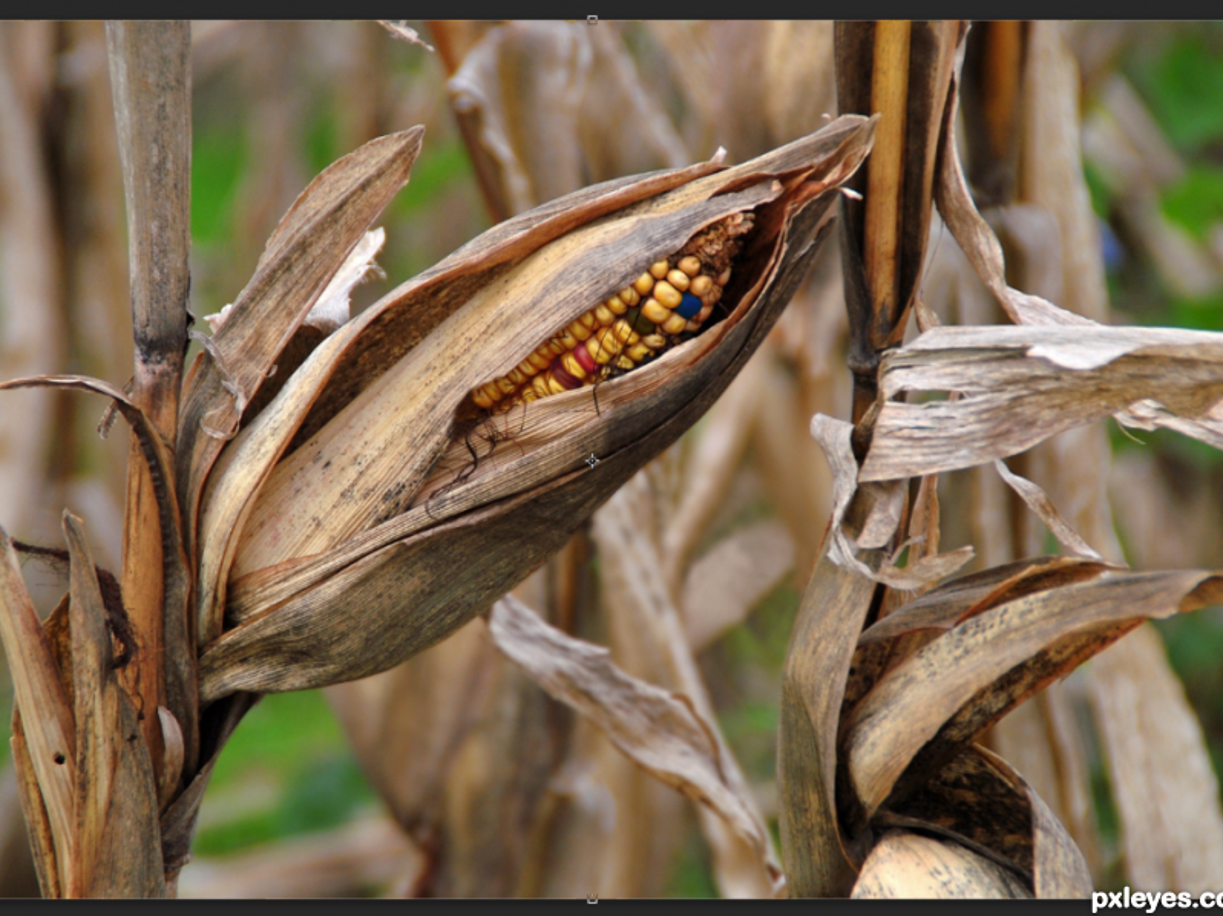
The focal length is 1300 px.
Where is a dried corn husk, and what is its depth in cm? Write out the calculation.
Location: (409, 406)
Edges: (201, 657), (863, 118)
Apparent size = √((863 - 201)² + (657 - 118)²) = 854 px
Actual size ≈ 26.6 cm
Depth = focal length × actual size / apparent size = 1300 × 26.6 / 854 = 40.5 cm
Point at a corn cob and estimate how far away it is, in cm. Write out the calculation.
Location: (627, 320)
Edges: (492, 412), (753, 225)
Apparent size = √((753 - 492)² + (412 - 225)²) = 321 px
Actual size ≈ 9.8 cm
Depth = focal length × actual size / apparent size = 1300 × 9.8 / 321 = 39.7 cm
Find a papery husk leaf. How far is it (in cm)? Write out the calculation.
Location: (534, 474)
Edges: (203, 694), (865, 147)
Apparent size = √((865 - 203)² + (694 - 147)²) = 859 px
Actual size ≈ 26.5 cm
Depth = focal length × actual size / apparent size = 1300 × 26.5 / 859 = 40.1 cm
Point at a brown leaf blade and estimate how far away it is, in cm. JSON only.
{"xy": [1001, 670], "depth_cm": 38.4}
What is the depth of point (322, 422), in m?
0.42
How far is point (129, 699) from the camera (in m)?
0.40
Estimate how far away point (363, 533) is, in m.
0.40
